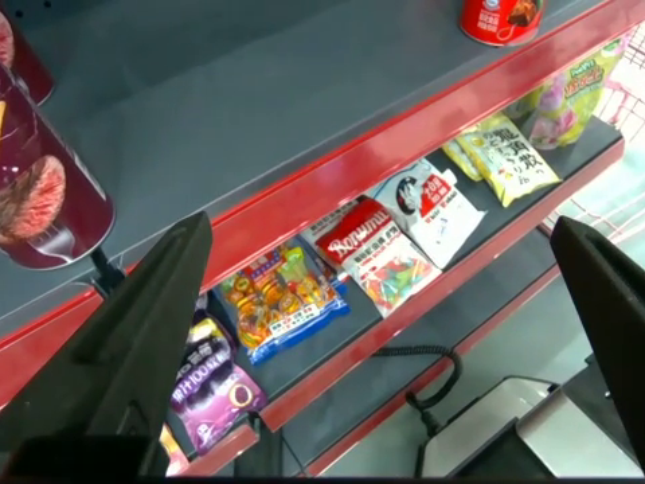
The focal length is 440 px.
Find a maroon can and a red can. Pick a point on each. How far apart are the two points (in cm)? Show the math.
Maroon can: at (7, 176), depth ≈ 20.9 cm
Red can: at (500, 22), depth ≈ 35.8 cm
Offset across the image ≈ 32.3 cm
Depth offset = 35.8 − 20.9 = 14.9 cm
Distance = √(offset across the image² + depth offset²) = √(32.3² + 14.9²) = 35.6 cm
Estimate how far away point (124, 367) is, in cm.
7.6
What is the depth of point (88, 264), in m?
0.264
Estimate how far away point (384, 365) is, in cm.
106.6
